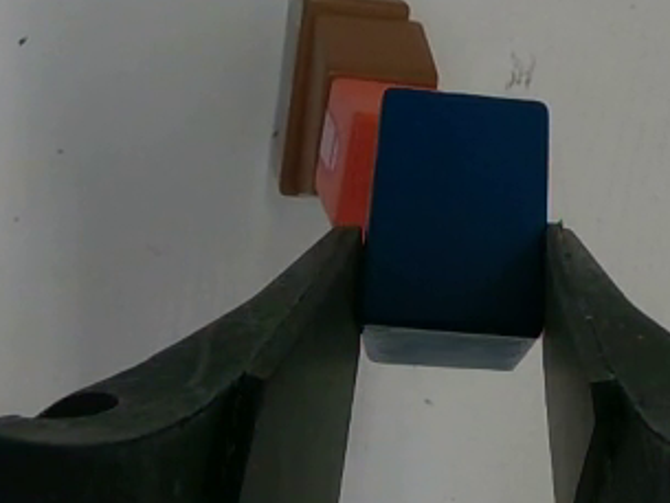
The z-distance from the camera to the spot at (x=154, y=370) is 9.1 centimeters.
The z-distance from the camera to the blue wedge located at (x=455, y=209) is 14.1 centimeters.
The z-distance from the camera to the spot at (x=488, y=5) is 26.5 centimeters.
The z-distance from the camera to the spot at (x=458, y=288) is 13.8 centimeters.
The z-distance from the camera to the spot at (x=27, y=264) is 28.0 centimeters.
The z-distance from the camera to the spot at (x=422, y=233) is 14.0 centimeters.
